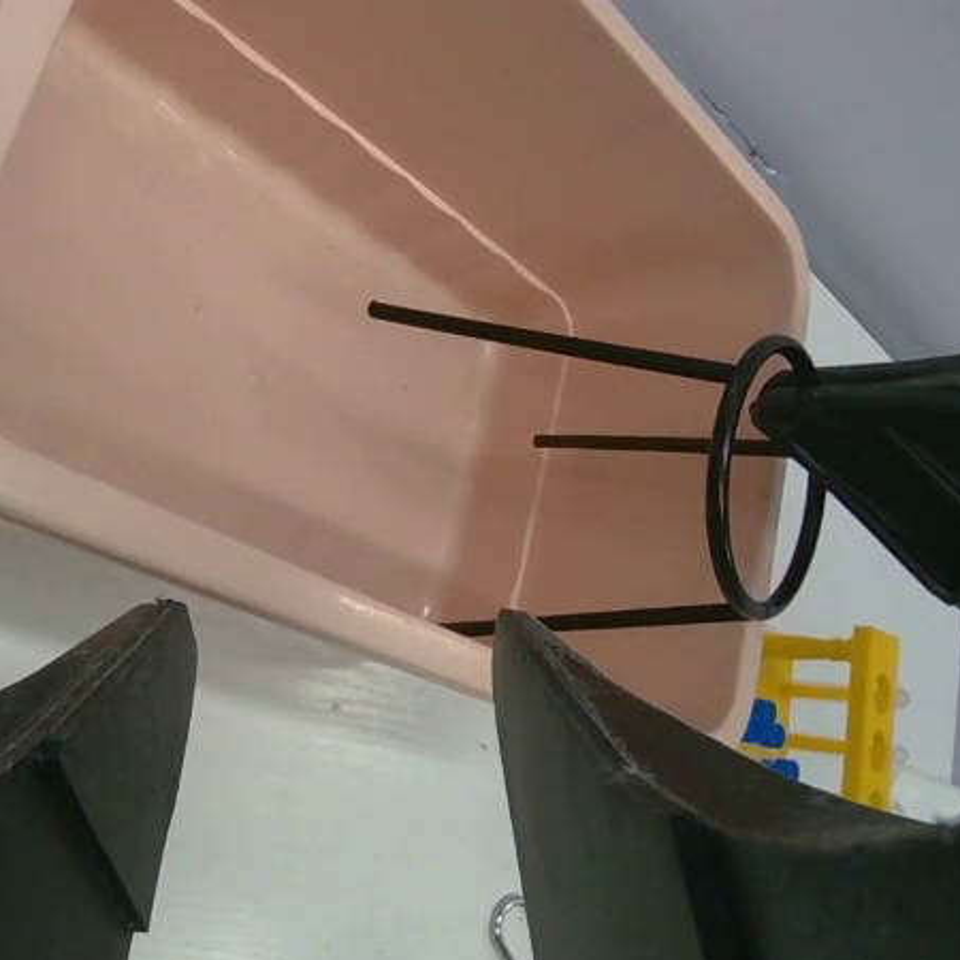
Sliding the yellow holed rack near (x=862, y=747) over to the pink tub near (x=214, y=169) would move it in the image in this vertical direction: up.
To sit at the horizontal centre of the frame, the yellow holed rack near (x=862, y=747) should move left.
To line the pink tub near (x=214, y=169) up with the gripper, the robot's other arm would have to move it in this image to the right.
